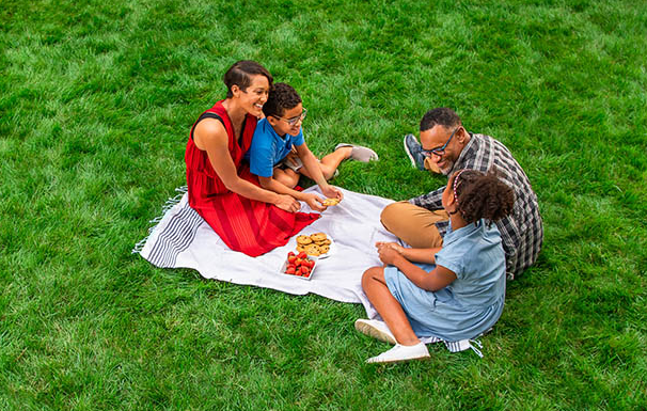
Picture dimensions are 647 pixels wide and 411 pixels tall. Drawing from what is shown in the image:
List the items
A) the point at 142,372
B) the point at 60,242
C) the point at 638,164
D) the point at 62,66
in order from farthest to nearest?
1. the point at 62,66
2. the point at 638,164
3. the point at 60,242
4. the point at 142,372

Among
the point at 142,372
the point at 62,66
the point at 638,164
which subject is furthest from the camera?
the point at 62,66

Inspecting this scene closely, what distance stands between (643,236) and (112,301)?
428cm

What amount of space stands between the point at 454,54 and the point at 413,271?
3.87 metres

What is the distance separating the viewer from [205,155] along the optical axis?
4.68 metres

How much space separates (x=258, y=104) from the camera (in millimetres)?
4424

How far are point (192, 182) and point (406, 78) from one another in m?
3.02

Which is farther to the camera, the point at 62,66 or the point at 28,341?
the point at 62,66

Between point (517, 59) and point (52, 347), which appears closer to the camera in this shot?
point (52, 347)

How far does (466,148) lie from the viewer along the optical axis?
14.3 ft

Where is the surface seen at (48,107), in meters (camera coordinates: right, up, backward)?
(-2.96, 1.06, -6.03)

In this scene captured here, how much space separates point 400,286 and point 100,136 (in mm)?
3495

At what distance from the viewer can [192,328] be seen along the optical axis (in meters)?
4.08

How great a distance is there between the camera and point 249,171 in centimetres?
503

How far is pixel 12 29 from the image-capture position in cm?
722

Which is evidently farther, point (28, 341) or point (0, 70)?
point (0, 70)

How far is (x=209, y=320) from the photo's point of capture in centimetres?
415

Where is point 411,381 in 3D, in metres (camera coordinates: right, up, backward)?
(0.57, -1.16, -3.81)

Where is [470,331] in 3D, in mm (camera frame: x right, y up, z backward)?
(1005, -867, -4025)

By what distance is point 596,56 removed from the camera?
23.0 ft

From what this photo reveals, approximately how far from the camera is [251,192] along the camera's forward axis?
4738 millimetres

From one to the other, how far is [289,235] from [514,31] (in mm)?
4395

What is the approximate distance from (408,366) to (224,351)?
1.26 metres
